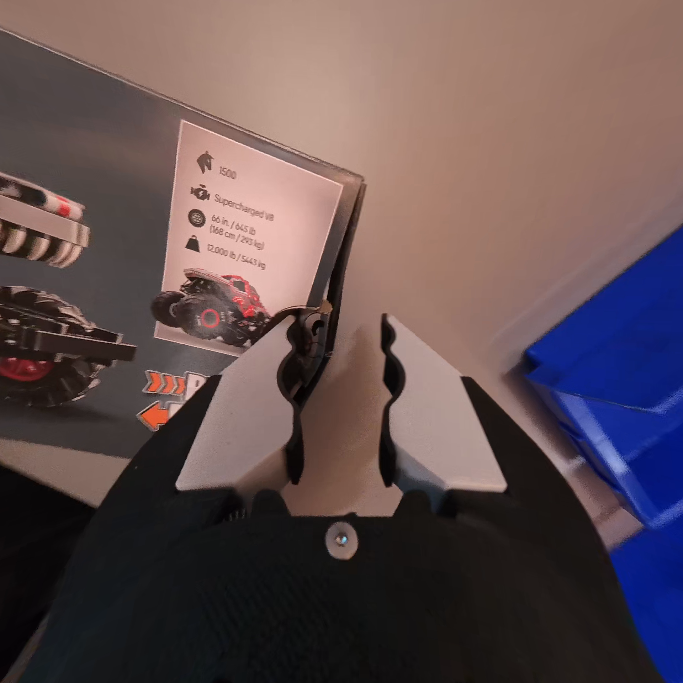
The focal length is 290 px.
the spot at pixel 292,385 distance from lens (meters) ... 0.109
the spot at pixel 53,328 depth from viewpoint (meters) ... 0.105
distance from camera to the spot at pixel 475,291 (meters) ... 0.217
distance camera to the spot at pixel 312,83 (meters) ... 0.164
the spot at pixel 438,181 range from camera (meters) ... 0.189
